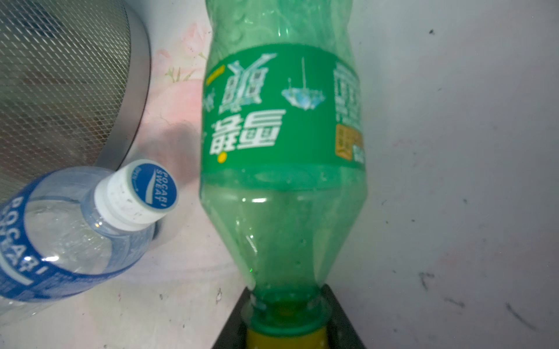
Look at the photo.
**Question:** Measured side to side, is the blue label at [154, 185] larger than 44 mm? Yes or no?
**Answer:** No

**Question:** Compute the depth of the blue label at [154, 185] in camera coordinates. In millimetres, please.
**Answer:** 102 mm

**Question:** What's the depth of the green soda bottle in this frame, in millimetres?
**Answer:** 55 mm

